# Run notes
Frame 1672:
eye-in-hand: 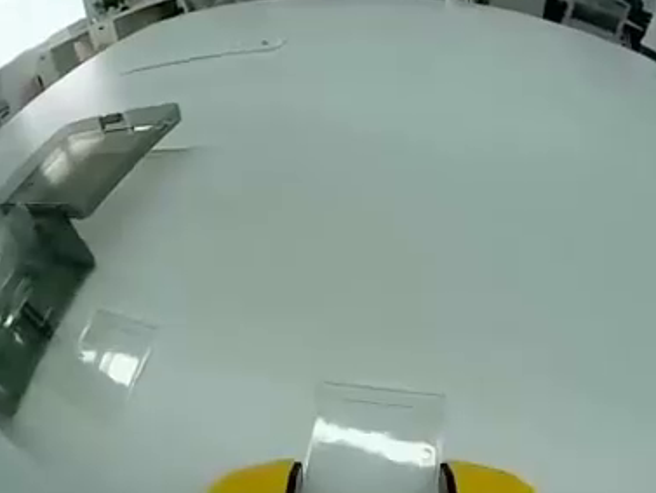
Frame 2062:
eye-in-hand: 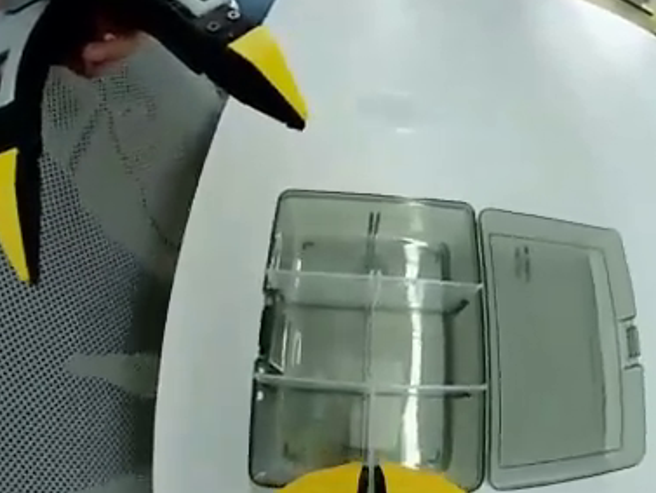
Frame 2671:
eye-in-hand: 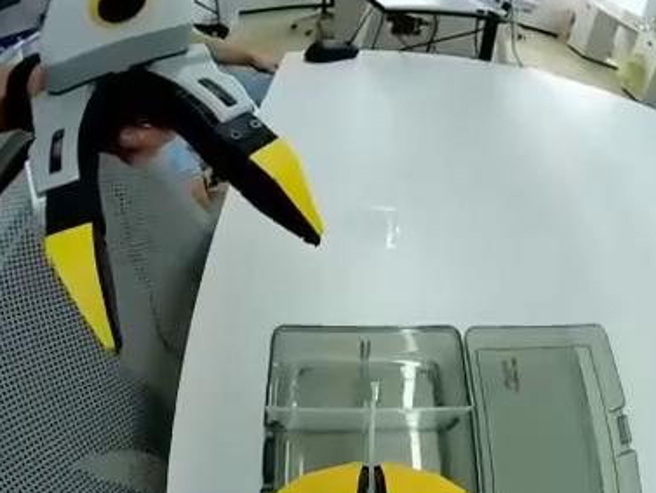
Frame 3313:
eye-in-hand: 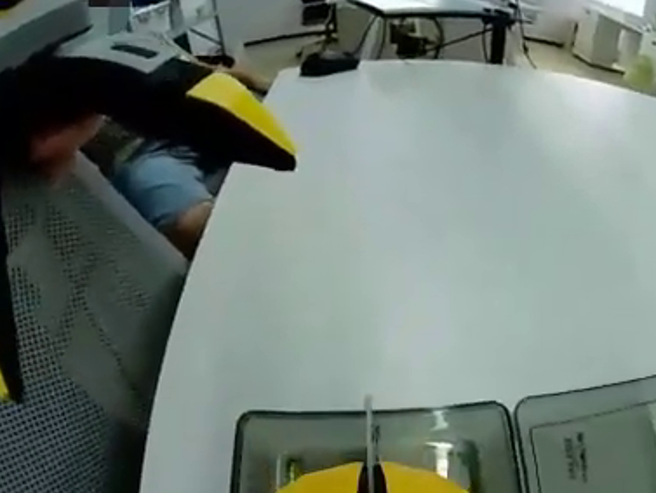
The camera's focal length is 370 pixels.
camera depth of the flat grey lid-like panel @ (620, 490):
10.1 cm
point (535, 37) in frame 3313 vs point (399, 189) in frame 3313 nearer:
point (399, 189) in frame 3313
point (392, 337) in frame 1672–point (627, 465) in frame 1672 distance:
12.0 cm
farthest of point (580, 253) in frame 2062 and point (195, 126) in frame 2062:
point (195, 126) in frame 2062
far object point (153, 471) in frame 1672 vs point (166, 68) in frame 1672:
point (166, 68) in frame 1672
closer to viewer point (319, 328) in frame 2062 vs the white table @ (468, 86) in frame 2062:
point (319, 328) in frame 2062
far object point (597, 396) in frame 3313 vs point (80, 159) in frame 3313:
point (80, 159) in frame 3313
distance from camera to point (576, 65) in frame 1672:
43.2 cm
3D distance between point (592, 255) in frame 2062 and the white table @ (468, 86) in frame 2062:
21.1 cm
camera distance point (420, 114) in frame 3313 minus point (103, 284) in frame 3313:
21.2 cm
